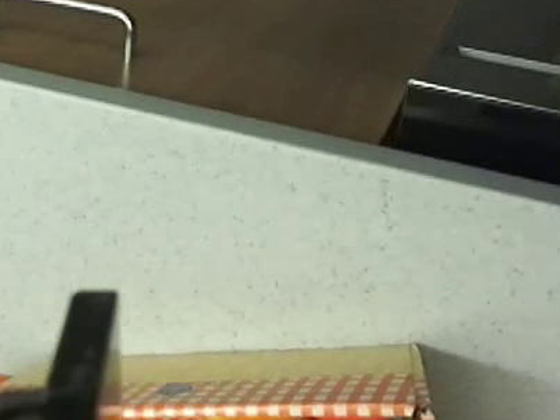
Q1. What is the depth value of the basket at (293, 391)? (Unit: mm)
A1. ~489 mm

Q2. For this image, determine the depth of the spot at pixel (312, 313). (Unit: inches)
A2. ~22.3 in

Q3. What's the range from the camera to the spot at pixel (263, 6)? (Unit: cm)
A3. ~86.1 cm

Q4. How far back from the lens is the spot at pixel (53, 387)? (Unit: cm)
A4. ~12.5 cm

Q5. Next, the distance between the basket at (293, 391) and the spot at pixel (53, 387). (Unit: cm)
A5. ~37.2 cm

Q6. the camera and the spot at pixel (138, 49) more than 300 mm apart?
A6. Yep

